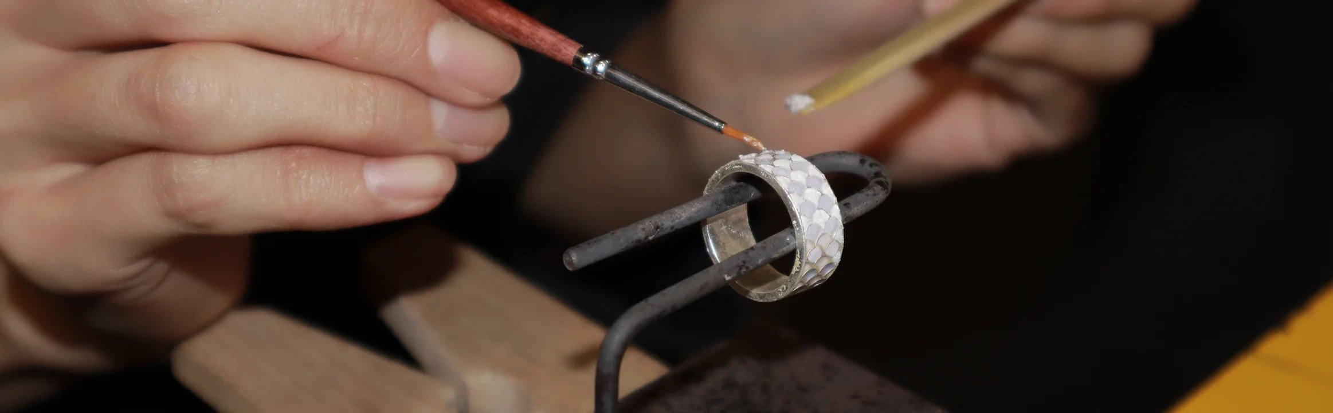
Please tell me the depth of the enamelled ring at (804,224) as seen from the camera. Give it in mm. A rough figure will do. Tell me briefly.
Roughly 178 mm from the viewpoint.
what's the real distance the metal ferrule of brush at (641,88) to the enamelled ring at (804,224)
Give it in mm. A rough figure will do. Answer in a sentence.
I get 41 mm.
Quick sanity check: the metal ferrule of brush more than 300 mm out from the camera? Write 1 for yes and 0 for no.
0
